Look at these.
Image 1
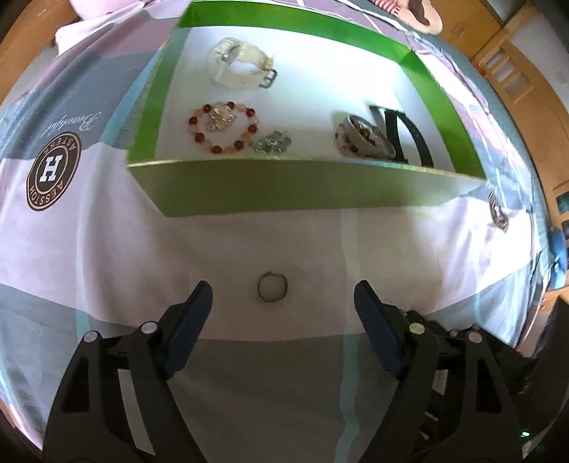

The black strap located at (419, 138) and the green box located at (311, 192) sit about fourteen centimetres from each other.
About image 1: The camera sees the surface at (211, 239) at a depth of fourteen centimetres.
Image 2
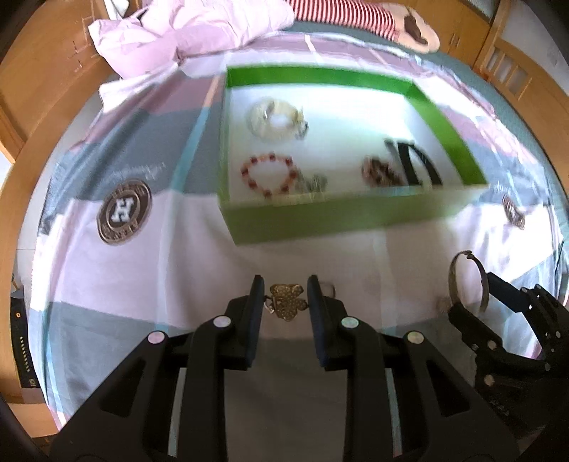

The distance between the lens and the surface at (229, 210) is thirteen centimetres.
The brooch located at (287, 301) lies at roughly twelve centimetres from the camera.
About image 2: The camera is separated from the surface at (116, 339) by fourteen centimetres.
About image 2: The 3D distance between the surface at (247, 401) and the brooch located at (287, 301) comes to eleven centimetres.
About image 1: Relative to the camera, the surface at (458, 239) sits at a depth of twenty-one centimetres.
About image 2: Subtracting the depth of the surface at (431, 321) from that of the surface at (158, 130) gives eight centimetres.
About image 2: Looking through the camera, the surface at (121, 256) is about eighteen centimetres away.
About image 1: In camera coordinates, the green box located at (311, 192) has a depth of thirteen centimetres.
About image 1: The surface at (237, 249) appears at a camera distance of fifteen centimetres.
